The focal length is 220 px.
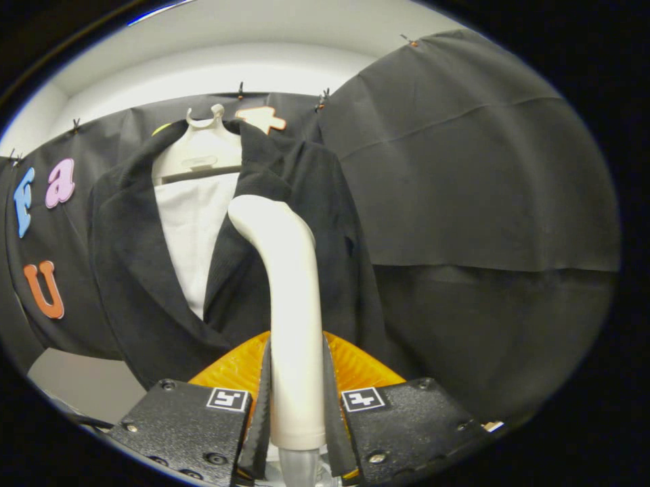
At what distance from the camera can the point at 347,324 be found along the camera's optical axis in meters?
0.267

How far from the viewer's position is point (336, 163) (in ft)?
1.024

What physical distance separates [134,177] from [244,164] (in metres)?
0.151

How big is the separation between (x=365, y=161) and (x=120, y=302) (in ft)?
2.253

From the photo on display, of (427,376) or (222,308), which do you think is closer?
(222,308)

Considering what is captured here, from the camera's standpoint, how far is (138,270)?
6.49 inches

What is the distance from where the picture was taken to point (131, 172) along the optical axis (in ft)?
0.572

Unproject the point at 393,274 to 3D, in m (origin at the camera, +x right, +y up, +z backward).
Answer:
(0.188, -0.094, -0.568)

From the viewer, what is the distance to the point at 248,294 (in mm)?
232

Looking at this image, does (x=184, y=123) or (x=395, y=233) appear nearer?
(x=184, y=123)

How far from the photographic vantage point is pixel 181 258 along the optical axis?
21.1 cm

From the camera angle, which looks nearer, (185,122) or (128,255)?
(128,255)

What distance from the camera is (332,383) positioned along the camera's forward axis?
7.5 cm

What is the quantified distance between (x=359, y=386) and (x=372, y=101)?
29.51 inches

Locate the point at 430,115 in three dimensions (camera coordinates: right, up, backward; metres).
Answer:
(0.261, 0.345, -0.379)

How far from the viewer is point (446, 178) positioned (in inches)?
15.56

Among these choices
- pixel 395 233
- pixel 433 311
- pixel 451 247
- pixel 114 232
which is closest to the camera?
pixel 114 232

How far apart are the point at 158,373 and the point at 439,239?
1.895 feet

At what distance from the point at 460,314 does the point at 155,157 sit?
65.0 centimetres

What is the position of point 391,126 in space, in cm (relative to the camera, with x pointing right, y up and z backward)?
(19.2, 36.4, -49.5)

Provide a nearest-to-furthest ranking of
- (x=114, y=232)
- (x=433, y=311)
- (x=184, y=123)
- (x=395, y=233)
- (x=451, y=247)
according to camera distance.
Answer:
(x=114, y=232) < (x=184, y=123) < (x=451, y=247) < (x=433, y=311) < (x=395, y=233)

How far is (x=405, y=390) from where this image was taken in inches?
2.40

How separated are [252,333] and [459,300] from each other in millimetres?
417
